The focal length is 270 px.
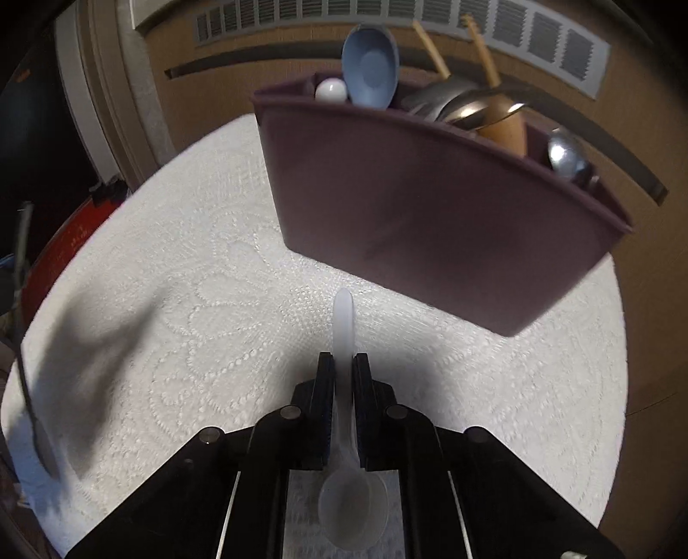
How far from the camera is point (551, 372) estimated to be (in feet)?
0.422

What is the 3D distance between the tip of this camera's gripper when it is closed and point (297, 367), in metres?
0.025

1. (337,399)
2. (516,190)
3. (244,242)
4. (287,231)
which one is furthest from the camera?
(244,242)

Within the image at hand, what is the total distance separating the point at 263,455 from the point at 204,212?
205 millimetres

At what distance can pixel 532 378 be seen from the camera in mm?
128

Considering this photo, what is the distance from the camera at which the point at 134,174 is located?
46.1 cm

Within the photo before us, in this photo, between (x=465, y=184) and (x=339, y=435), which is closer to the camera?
(x=465, y=184)

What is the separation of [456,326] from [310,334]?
8.7cm

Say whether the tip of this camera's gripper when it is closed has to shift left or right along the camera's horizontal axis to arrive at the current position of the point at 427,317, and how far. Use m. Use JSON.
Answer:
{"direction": "right", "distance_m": 0.050}

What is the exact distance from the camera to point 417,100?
10.8 cm

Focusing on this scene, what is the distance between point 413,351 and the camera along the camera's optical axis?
140 millimetres

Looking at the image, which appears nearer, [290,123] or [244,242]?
[290,123]

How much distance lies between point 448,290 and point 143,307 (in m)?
0.199

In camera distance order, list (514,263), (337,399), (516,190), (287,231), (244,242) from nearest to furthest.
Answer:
(516,190)
(514,263)
(337,399)
(287,231)
(244,242)

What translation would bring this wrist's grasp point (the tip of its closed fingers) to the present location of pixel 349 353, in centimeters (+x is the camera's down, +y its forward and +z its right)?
(-0.4, 1.0, 0.3)

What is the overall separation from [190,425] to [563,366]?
237 mm

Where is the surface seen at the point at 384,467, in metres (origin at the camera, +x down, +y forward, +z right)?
(0.053, 0.067, 0.013)

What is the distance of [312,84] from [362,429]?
17.7cm

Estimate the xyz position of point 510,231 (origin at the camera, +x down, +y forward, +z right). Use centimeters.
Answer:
(-2.4, 8.8, 6.7)

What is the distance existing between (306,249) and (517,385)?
0.516 ft

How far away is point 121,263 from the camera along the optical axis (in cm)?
17.1

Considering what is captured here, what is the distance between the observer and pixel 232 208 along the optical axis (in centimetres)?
20.2

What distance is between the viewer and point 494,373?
5.18 inches

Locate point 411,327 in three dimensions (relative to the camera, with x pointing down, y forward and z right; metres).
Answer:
(0.021, 0.148, 0.040)

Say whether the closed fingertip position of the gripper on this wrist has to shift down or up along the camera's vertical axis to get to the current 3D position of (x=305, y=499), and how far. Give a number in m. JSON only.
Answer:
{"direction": "down", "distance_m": 0.063}

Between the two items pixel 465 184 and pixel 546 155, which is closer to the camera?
pixel 465 184

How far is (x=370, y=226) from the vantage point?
12.5 centimetres
